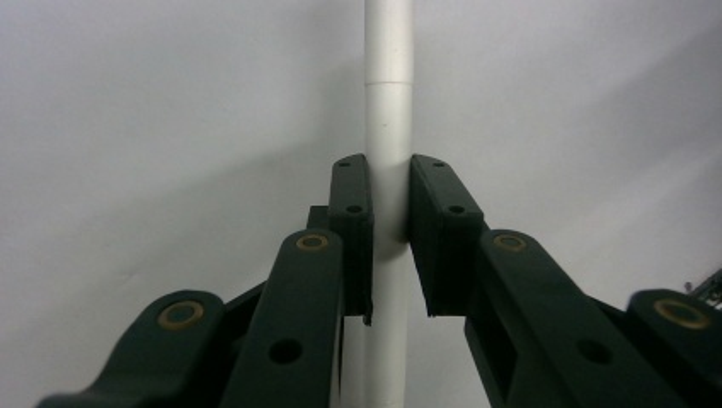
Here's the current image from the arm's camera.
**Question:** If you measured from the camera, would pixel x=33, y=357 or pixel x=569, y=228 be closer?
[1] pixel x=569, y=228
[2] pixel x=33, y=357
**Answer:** 2

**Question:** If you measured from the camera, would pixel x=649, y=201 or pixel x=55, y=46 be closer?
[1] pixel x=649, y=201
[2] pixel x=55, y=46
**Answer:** 2

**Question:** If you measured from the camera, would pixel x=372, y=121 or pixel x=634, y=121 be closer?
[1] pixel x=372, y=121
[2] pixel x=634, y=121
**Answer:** 1

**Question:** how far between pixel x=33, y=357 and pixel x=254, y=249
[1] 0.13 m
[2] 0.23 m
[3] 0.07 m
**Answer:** 3

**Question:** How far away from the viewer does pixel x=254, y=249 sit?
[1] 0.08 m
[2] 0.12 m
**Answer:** 2

